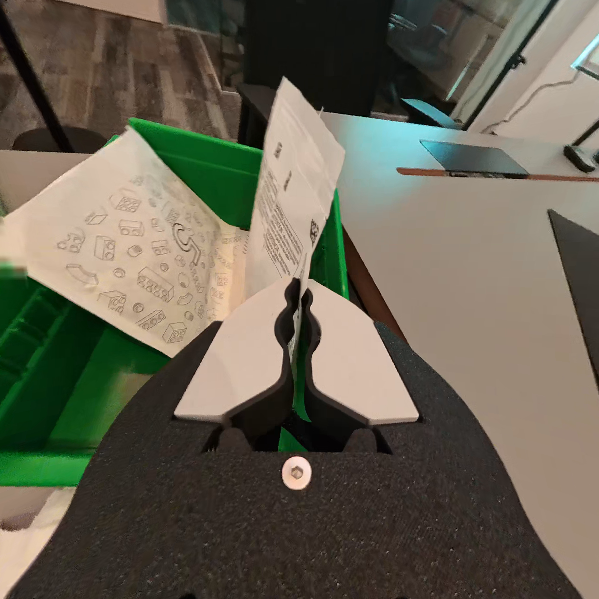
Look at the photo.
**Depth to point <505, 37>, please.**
249.7 centimetres

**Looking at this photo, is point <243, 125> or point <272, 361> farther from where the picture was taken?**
Point <243, 125>

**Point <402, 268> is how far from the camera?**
28.0 centimetres

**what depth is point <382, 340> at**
8.7 centimetres

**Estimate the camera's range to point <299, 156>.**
13.3 centimetres

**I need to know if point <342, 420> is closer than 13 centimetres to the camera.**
Yes

